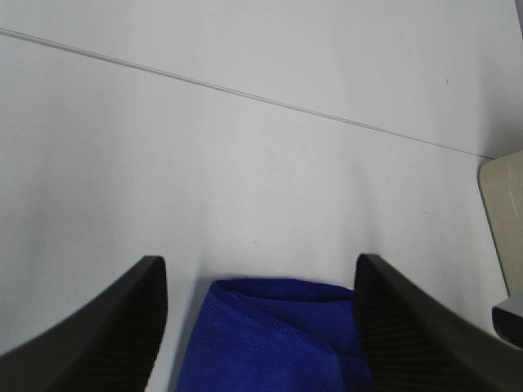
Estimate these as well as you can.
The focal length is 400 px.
wrist view, how much up or down to line the jaws with the towel seen at (270, 344), in inches? Answer in a sentence.
=> Moving 4.7 inches down aligns it.
Sideways adjustment for the towel seen at (270, 344), in inches? Tell me briefly.
=> Just about 0.3 inches right.
What depth would a depth sensor at the camera report for the towel seen at (270, 344), in inches? Answer in a sentence.
=> Its depth is about 10.2 inches.
